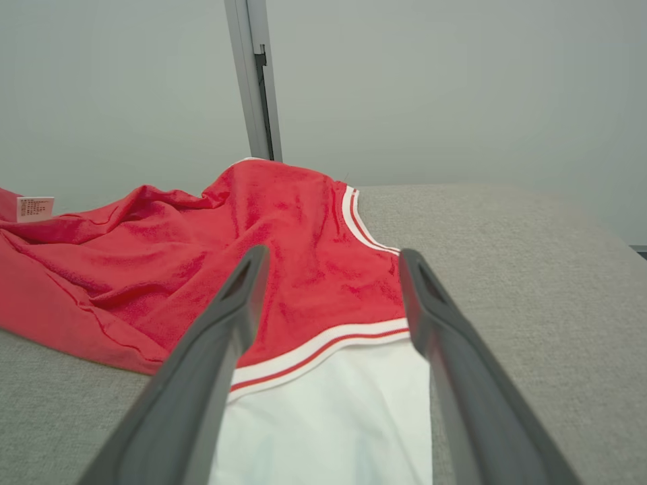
What's the z-distance of the point at <559, 264> from the camera? Give it in mm. -> 280 mm
How far from the point at <620, 250> is the small white care label at <34, 208>? Give it in mm. -> 546 mm
What's the z-distance of the small white care label at <34, 208> from the camera? Give it in mm. -> 292 mm
How much farther into the scene does the point at <459, 27> lie than the point at <585, 277>? Give it in mm. -> 272 mm
is the point at <639, 111> further away than 400 mm from cam
True or false? -> True
Which one is deeper in the image, the point at <620, 250> or the point at <197, 413>? -> The point at <620, 250>
How far away does the point at <88, 69> sit from the point where this was shot? Give it in mm. -> 606 mm
How far are the point at <88, 69> and the point at <459, 27> from each other? Give it in mm. -> 671 mm
